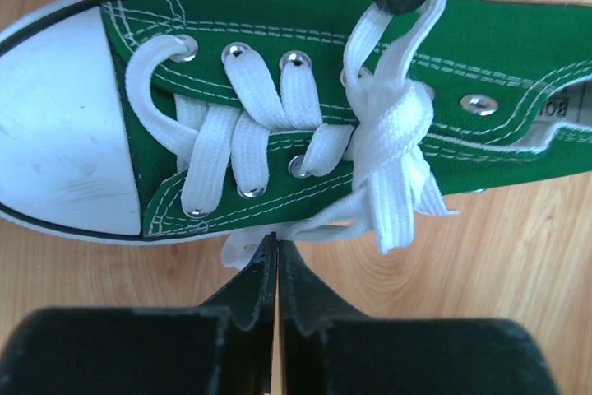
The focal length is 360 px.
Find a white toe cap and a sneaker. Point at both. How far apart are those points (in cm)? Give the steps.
White toe cap: at (41, 141), depth ≈ 10.3 cm
Sneaker: at (169, 121), depth ≈ 9.9 cm
Gap across the image ≈ 3.9 cm
Depth gap = 10.3 - 9.9 = 0.4 cm
Distance = √(gap across the image² + depth gap²) = √(3.9² + 0.4²) = 3.9 cm
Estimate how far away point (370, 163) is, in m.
0.087
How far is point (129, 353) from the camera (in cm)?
3.2
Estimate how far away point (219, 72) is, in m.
0.103
